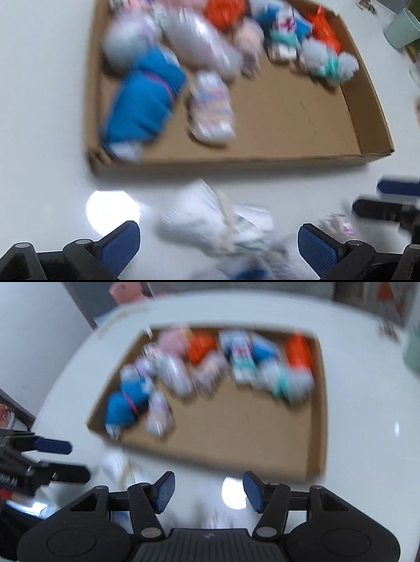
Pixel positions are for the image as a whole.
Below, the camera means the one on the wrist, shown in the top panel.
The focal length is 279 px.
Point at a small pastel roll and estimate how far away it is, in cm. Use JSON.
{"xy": [210, 106], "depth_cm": 22.2}
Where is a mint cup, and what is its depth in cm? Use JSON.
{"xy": [403, 28], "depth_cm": 39.9}
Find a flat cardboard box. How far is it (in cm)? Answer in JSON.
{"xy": [289, 130], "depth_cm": 27.6}
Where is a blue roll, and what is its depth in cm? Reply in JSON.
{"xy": [143, 95], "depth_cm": 19.1}
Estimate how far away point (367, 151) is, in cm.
30.2
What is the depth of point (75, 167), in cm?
18.8
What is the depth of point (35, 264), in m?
0.072
